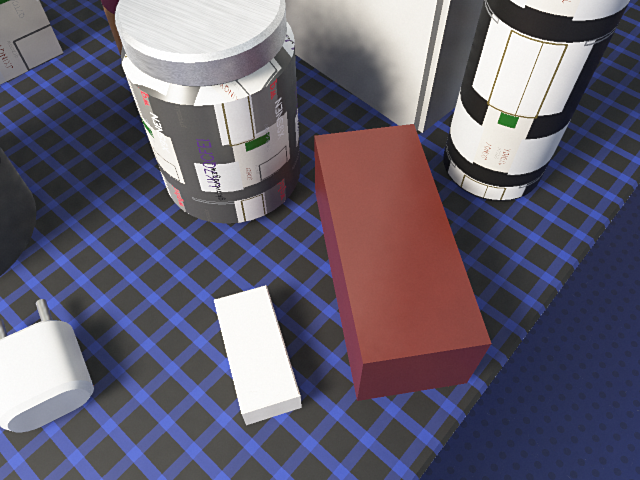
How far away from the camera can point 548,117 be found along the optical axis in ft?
0.804

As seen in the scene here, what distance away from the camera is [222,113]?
22.3cm

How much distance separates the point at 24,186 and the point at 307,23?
182 millimetres

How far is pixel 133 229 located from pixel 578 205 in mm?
232

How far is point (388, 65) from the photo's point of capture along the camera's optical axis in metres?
0.305

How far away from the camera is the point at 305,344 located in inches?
10.00

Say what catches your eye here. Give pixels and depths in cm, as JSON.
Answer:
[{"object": "plug", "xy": [41, 373], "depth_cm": 22.2}]

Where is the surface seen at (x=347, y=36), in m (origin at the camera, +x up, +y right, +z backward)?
(0.114, 0.015, -0.316)

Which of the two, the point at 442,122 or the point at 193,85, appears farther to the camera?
the point at 442,122

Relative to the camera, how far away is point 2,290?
0.270 m

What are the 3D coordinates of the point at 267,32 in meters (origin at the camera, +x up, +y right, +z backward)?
(0.078, -0.020, -0.213)

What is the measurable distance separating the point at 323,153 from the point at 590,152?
161 mm

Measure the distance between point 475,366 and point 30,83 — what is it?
1.015ft

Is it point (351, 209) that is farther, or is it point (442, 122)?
point (442, 122)

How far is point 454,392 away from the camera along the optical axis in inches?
9.52

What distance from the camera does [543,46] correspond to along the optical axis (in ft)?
0.707

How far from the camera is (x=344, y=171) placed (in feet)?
0.835
